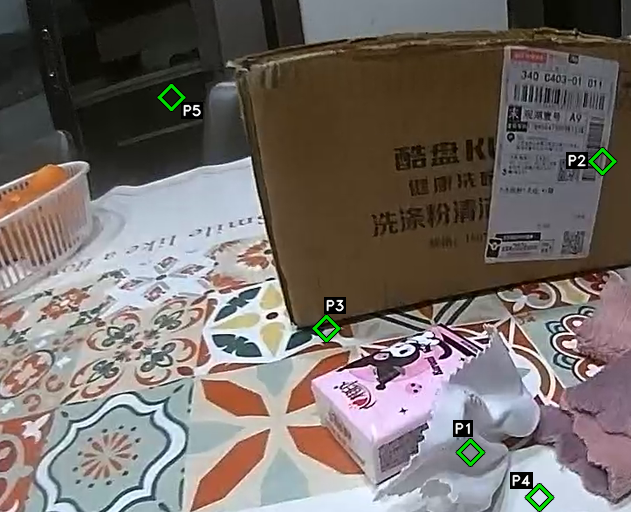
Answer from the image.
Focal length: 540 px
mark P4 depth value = 174 mm
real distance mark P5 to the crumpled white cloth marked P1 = 3381 mm
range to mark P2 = 278 mm
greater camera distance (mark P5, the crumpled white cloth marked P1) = mark P5
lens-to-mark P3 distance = 306 mm
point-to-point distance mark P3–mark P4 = 161 mm
